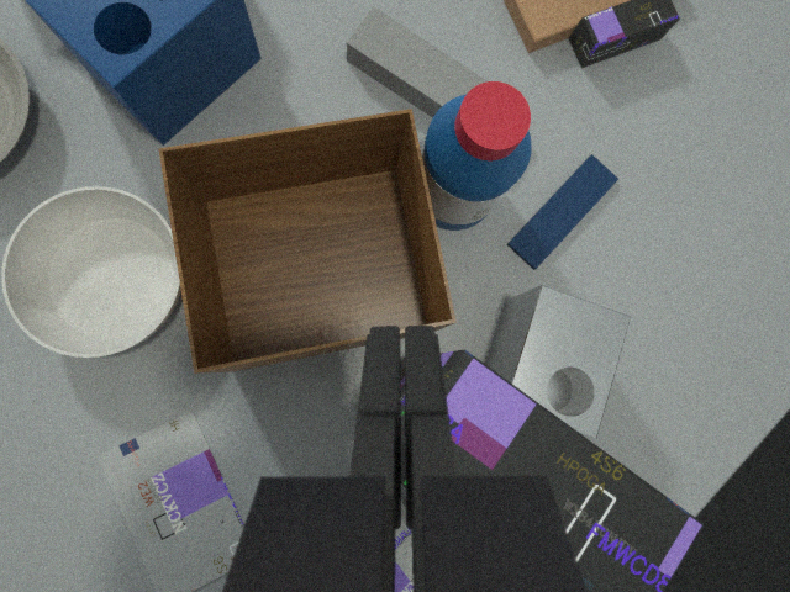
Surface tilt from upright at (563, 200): 90 deg
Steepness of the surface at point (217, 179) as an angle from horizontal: 90 deg
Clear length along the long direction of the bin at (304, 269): 11.0 centimeters
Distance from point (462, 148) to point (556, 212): 11.0 centimeters
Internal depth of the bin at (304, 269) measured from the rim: 7.8 centimeters
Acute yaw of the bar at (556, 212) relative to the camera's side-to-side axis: 47 deg
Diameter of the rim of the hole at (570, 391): 2.3 centimeters
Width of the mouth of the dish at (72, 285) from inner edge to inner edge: 8.4 centimeters
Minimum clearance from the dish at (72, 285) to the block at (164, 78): 3.7 centimeters
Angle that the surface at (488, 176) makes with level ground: 59 deg
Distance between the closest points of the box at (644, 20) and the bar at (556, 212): 5.6 centimeters
